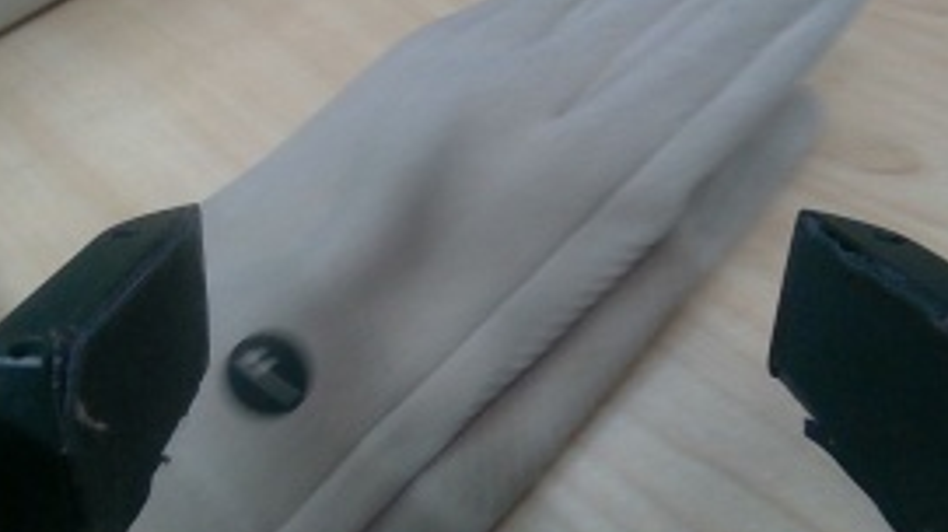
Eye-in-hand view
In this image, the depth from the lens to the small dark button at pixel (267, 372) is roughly 12.8 centimetres.
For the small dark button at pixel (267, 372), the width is 1.3 centimetres.
